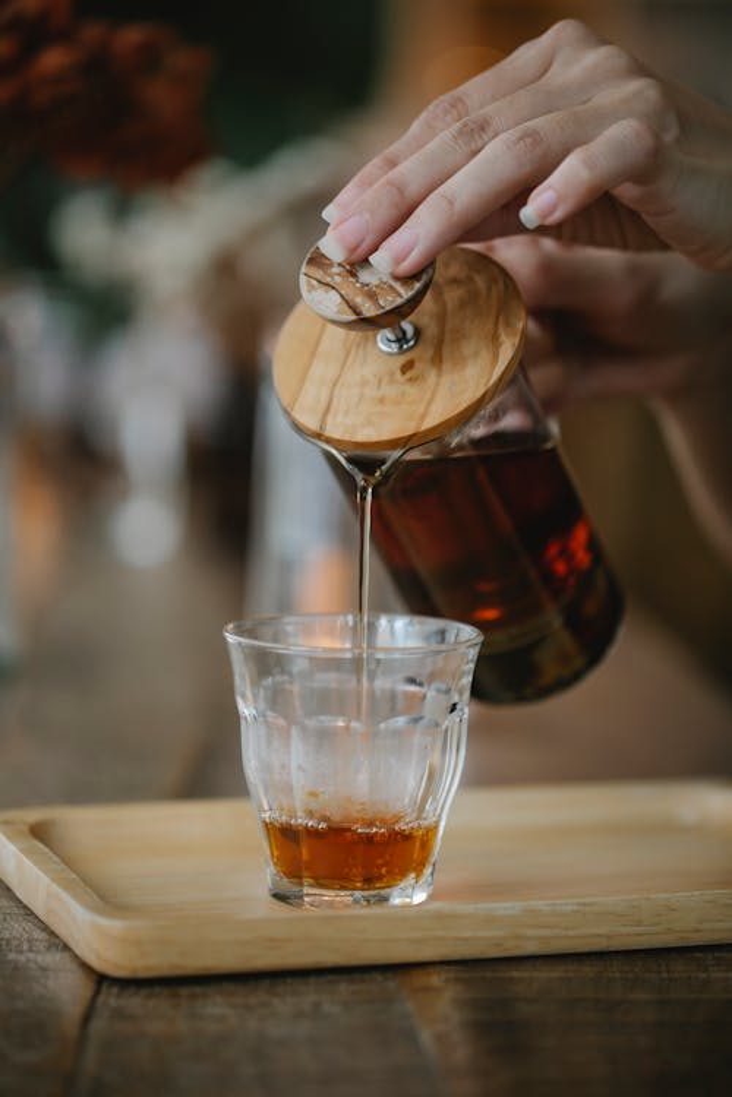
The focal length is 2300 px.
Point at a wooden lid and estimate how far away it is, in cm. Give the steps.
Pixel: (412, 379)
Edges: (286, 411), (523, 312)
Apparent span = sqrt((523 - 286)^2 + (411 - 312)^2) = 257 px
Real span: about 8.6 cm
Distance = focal length * real span / apparent span = 2300 * 8.6 / 257 = 77.0 cm
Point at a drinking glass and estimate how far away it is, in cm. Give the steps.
Pixel: (353, 749)
Edges: (350, 904), (353, 615)
Apparent span = sqrt((353 - 350)^2 + (904 - 615)^2) = 289 px
Real span: about 9.4 cm
Distance = focal length * real span / apparent span = 2300 * 9.4 / 289 = 74.8 cm
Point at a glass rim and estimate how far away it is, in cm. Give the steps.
Pixel: (352, 619)
Edges: (223, 631), (483, 636)
Apparent span = sqrt((483 - 223)^2 + (636 - 631)^2) = 260 px
Real span: about 8.6 cm
Distance = focal length * real span / apparent span = 2300 * 8.6 / 260 = 76.1 cm
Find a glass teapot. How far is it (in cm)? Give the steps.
Pixel: (463, 473)
Edges: (357, 310), (568, 683)
Apparent span = sqrt((568 - 357)^2 + (683 - 310)^2) = 429 px
Real span: about 15.4 cm
Distance = focal length * real span / apparent span = 2300 * 15.4 / 429 = 82.6 cm
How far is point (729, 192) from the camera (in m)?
0.812
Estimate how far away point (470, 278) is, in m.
0.782
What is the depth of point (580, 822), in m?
0.874
